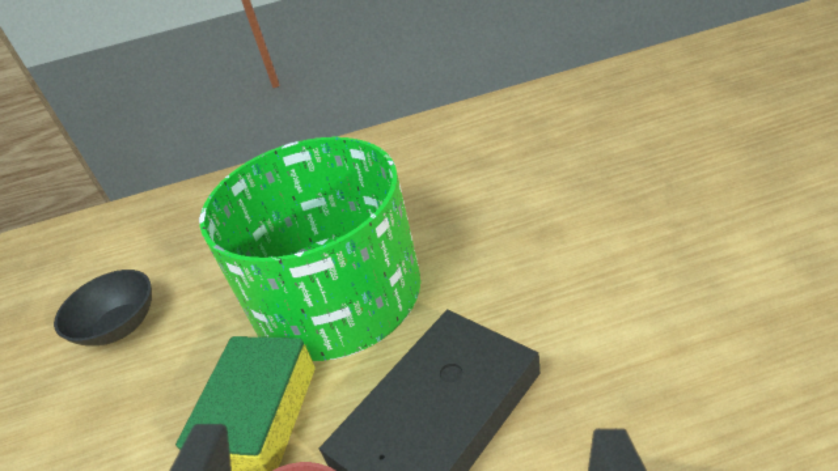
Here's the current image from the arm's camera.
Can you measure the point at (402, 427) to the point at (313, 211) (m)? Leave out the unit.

0.267

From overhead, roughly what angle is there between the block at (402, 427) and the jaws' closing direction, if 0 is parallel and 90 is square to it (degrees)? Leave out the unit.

51

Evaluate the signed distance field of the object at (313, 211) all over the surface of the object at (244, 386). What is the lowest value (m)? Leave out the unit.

0.006

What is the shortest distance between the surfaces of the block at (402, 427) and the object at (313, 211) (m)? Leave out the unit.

0.042

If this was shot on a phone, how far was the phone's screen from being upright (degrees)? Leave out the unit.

40

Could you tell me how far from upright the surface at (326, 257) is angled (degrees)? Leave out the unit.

0

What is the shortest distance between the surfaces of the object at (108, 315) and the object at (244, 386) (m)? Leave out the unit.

0.118

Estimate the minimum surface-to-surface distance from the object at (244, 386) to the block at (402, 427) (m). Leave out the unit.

0.037

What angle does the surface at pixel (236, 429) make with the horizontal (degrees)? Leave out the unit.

0

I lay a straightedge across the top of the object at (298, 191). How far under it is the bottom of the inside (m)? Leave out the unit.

0.118

